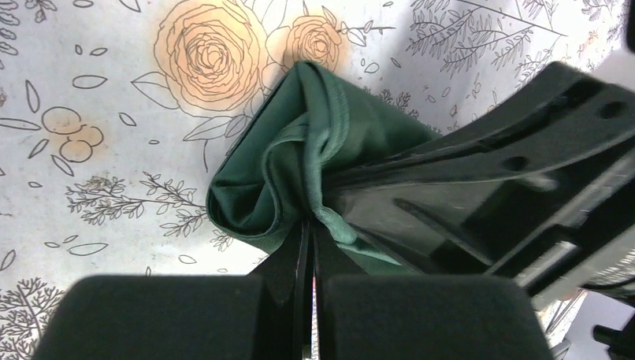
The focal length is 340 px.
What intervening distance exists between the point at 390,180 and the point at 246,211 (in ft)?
0.195

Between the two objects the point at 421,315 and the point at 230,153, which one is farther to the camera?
the point at 230,153

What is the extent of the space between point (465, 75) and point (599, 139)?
0.335 ft

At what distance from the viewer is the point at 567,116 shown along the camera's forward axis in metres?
0.120

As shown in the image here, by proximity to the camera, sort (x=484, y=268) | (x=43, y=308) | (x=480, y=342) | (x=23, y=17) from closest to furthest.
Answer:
(x=480, y=342) < (x=23, y=17) < (x=43, y=308) < (x=484, y=268)

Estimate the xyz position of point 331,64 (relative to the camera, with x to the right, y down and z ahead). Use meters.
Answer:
(0.006, -0.050, 0.145)

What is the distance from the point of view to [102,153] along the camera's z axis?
110 millimetres

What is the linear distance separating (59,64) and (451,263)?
159 millimetres

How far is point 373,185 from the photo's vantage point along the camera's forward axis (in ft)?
0.446

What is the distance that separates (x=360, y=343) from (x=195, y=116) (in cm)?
11.0

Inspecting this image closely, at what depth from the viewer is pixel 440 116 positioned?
0.198 m

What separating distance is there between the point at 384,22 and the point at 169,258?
0.451ft

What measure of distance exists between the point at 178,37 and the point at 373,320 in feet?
0.363

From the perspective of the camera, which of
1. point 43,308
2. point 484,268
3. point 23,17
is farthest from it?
point 484,268

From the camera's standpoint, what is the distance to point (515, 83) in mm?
230

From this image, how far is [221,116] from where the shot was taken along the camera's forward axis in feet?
0.417

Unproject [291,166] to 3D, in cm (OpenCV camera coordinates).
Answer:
(-1.0, -0.5, 12.9)

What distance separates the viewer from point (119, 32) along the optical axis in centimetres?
10.1

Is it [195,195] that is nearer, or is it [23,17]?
[23,17]

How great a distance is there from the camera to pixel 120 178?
11.6 cm

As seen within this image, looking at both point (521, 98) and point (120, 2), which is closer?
point (120, 2)

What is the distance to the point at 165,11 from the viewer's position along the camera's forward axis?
0.346ft

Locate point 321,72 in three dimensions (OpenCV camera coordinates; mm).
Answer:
(1, -42, 134)
